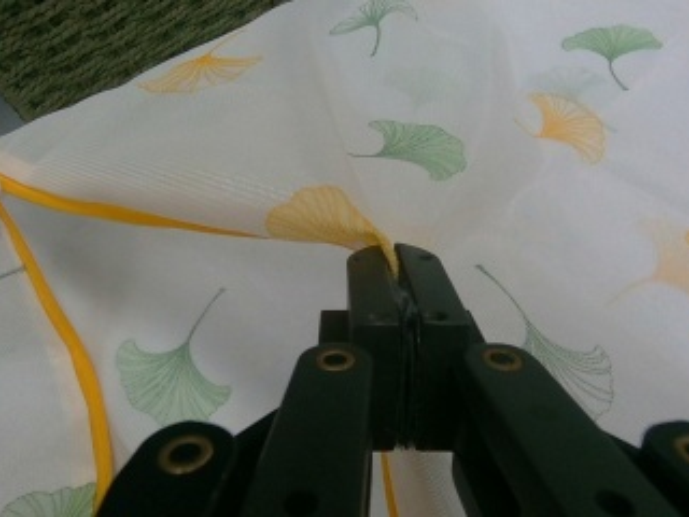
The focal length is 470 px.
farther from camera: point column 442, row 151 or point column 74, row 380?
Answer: Point column 442, row 151.
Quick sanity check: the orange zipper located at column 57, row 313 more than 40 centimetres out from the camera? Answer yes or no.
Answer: No.
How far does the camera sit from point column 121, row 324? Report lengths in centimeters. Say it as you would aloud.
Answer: Twenty-one centimetres.
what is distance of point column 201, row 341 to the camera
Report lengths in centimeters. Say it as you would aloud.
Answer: Twenty centimetres.
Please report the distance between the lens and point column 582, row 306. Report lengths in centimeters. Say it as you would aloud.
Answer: Twenty centimetres.
